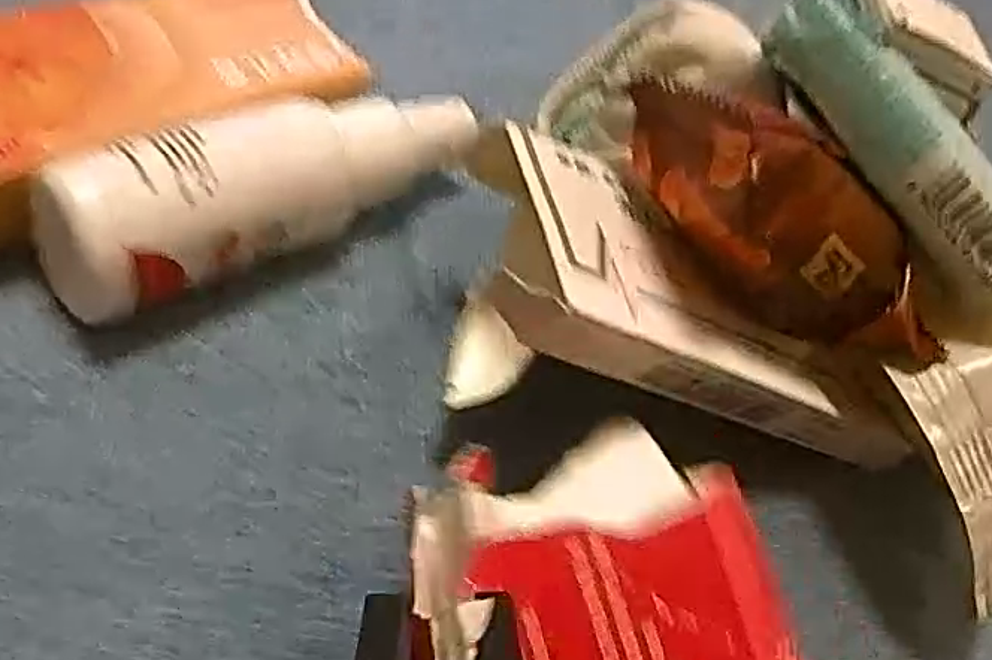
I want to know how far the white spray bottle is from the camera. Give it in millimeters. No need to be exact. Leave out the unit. 163
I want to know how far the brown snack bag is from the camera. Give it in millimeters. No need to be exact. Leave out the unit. 146
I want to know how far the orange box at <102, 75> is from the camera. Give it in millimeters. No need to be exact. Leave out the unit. 173
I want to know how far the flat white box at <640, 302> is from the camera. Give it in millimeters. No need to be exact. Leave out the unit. 156
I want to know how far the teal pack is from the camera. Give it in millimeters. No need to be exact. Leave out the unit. 155
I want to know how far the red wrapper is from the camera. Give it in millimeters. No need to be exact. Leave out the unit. 122
